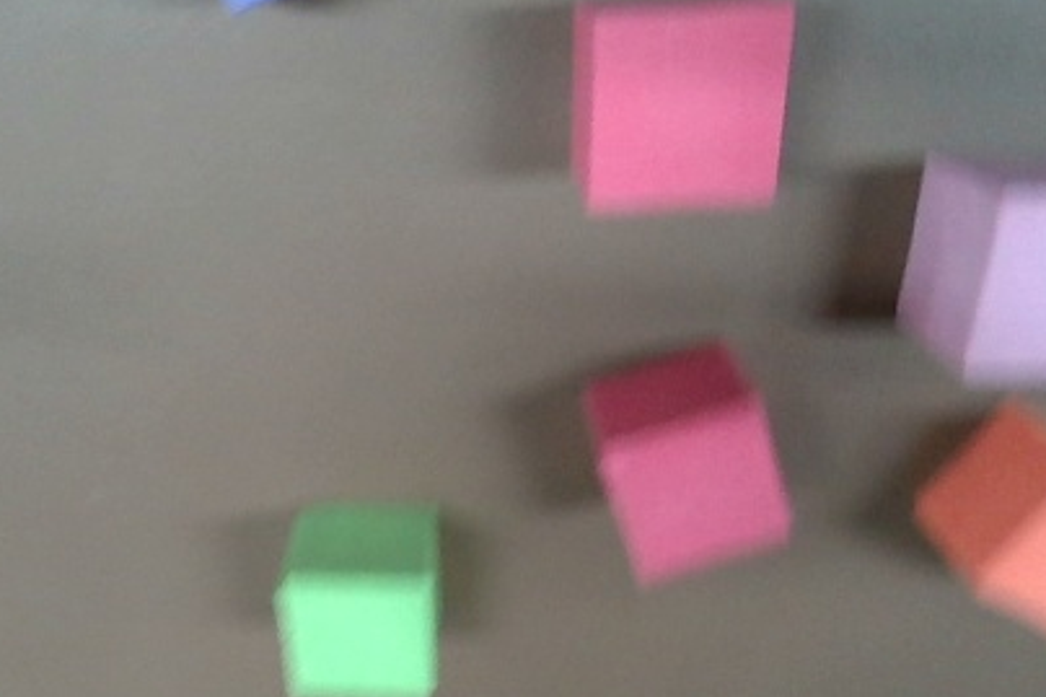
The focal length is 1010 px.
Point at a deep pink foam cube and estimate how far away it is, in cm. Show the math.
Location: (682, 426)
Opposite edges: (658, 361), (718, 560)
Span in pixels = sqrt((718 - 658)**2 + (560 - 361)**2) = 208 px
Actual span ~ 8.2 cm
Distance = focal length * actual span / span in pixels = 1010 * 8.2 / 208 = 39.8 cm
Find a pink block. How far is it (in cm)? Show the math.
Location: (682, 81)
Opposite edges: (683, 3), (683, 208)
Span in pixels = 208 - 3 = 205 px
Actual span ~ 6.1 cm
Distance = focal length * actual span / span in pixels = 1010 * 6.1 / 205 = 30.1 cm
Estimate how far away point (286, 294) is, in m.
0.408
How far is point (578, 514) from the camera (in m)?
0.451
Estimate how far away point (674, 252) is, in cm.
39.3
